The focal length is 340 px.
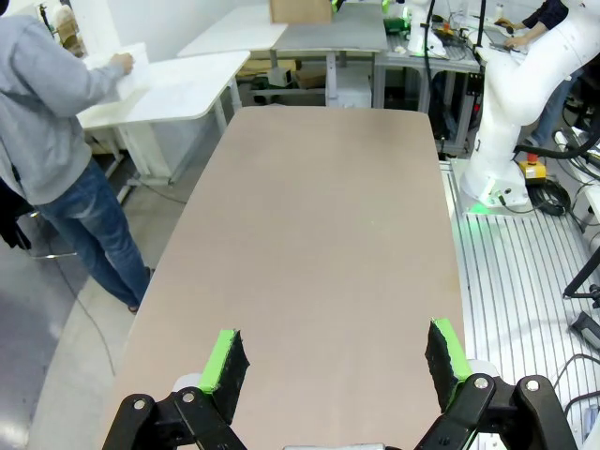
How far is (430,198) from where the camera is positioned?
2.389 feet

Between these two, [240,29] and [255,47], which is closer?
[255,47]

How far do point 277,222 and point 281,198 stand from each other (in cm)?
7.4

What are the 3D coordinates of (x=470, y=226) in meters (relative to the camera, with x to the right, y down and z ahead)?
(0.458, -0.012, 0.847)

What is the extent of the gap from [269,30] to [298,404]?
2185mm

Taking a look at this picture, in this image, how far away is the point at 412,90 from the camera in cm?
236.7

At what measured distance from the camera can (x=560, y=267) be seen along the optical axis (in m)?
0.725

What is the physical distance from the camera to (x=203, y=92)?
1.195m

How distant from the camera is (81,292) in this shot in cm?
169.8

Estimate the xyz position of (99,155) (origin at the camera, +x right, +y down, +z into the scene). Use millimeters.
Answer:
(-1797, -674, 2617)

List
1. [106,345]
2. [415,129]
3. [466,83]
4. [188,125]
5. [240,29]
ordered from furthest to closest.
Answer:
[188,125]
[240,29]
[466,83]
[106,345]
[415,129]

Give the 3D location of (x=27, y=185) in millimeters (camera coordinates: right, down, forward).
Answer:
(-822, -137, 778)

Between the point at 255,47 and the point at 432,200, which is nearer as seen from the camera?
the point at 432,200

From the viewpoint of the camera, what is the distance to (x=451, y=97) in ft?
7.254

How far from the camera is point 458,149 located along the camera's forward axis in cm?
207.0

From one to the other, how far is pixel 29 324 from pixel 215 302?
6.041ft

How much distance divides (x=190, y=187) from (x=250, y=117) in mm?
1303

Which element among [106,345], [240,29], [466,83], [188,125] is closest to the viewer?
[106,345]

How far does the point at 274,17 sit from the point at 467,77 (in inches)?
52.46

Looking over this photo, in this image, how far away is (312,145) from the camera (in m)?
0.883

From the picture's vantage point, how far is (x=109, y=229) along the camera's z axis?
1.081 metres

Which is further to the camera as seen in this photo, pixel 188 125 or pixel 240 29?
pixel 188 125

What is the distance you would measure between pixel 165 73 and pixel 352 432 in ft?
5.231
